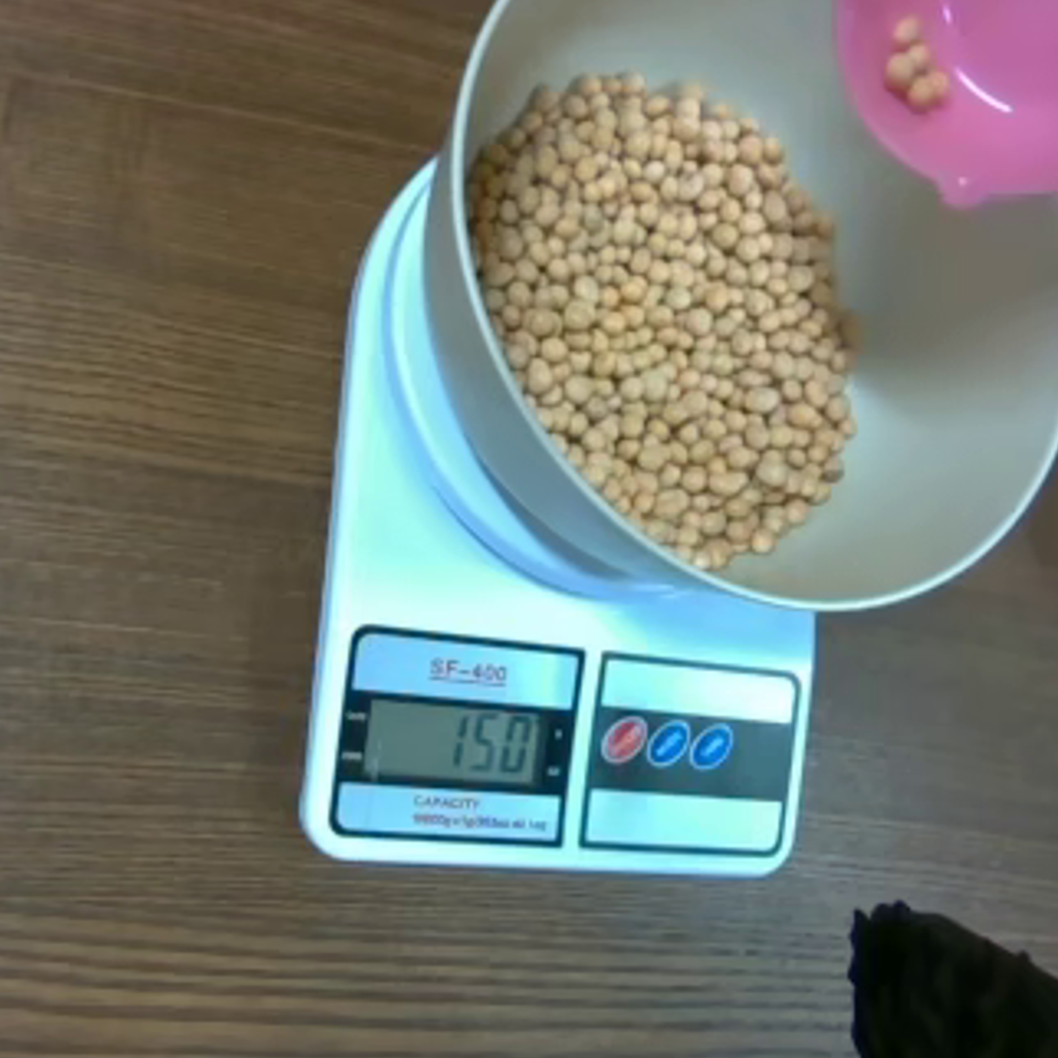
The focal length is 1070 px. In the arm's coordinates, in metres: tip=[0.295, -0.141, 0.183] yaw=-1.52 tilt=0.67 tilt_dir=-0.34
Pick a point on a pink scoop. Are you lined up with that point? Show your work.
Pink scoop: at (1043, 67)
Going straight down, the gripper lands at: (167, 816)
Offset right in the picture ≈ 0.141 m
Offset up in the picture ≈ 0.147 m
Picture right, in the arm's axes = (cos(yaw), sin(yaw)) = (cos(-1.52), sin(-1.52)) = (0.051, -0.999)
Picture up, in the arm's axes = (-sin(yaw), cos(yaw)) = (0.999, 0.051)
Move = offset right × picture right + offset up × picture up = 0.141 × (0.051, -0.999) + 0.147 × (0.999, 0.051) = (0.154, -0.133) m
New position = tip + move = (0.295, -0.141) + (0.154, -0.133) = (0.449, -0.274) m
Distance to move = √(0.154² + (-0.133)²) = 0.203 m
Lined up (within 0.02 m)? 0.203 ≥ 0.02, so no
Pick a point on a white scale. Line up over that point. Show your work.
White scale: at (556, 750)
Going straight down, the gripper lands at: (167, 816)
Offset right in the picture ≈ 0.103 m
Offset up in the picture ≈ 0.018 m
Picture right, in the arm's axes = (cos(yaw), sin(yaw)) = (cos(-1.52), sin(-1.52)) = (0.051, -0.999)
Picture up, in the arm's axes = (-sin(yaw), cos(yaw)) = (0.999, 0.051)
Move = offset right × picture right + offset up × picture up = 0.103 × (0.051, -0.999) + 0.018 × (0.999, 0.051) = (0.023, -0.102) m
New position = tip + move = (0.295, -0.141) + (0.023, -0.102) = (0.318, -0.243) m
Distance to move = √(0.023² + (-0.102)²) = 0.105 m
Lined up before moving (within 0.02 m)? 0.105 ≥ 0.02, so no
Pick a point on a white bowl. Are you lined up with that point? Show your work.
White bowl: at (977, 415)
Going straight down, the gripper lands at: (167, 816)
Offset right in the picture ≈ 0.192 m
Offset up in the picture ≈ 0.104 m
Picture right, in the arm's axes = (cos(yaw), sin(yaw)) = (cos(-1.52), sin(-1.52)) = (0.051, -0.999)
Picture up, in the arm's axes = (-sin(yaw), cos(yaw)) = (0.999, 0.051)
Move = offset right × picture right + offset up × picture up = 0.192 × (0.051, -0.999) + 0.104 × (0.999, 0.051) = (0.114, -0.187) m
New position = tip + move = (0.295, -0.141) + (0.114, -0.187) = (0.409, -0.328) m
Distance to move = √(0.114² + (-0.187)²) = 0.219 m
Lined up (within 0.02 m)? 0.219 ≥ 0.02, so no
